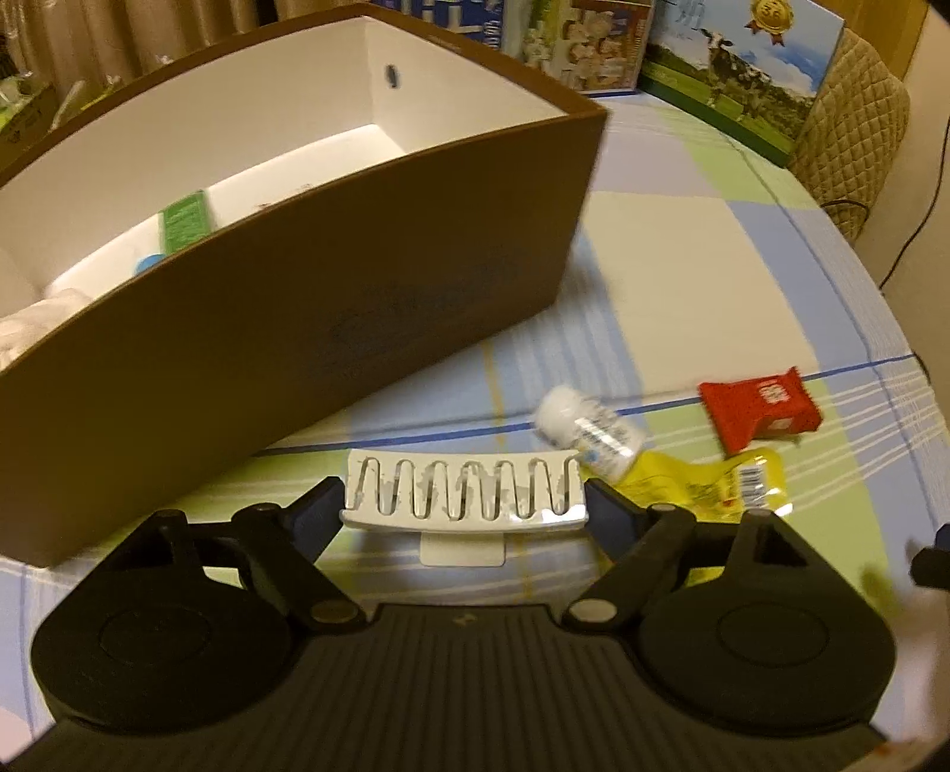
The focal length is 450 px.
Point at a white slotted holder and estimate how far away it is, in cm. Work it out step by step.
Location: (463, 502)
Endpoints: (345, 507), (585, 508)
Size in pixels = √((585 - 345)² + (508 - 507)²) = 240 px
Physical size ≈ 7.7 cm
Distance from the camera = focal length · physical size / size in pixels = 450 · 7.7 / 240 = 14.4 cm
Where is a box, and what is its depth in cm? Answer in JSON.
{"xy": [344, 143], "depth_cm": 31.7}
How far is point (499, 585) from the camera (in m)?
0.166
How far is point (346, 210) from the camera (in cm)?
11.5
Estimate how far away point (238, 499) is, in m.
0.180
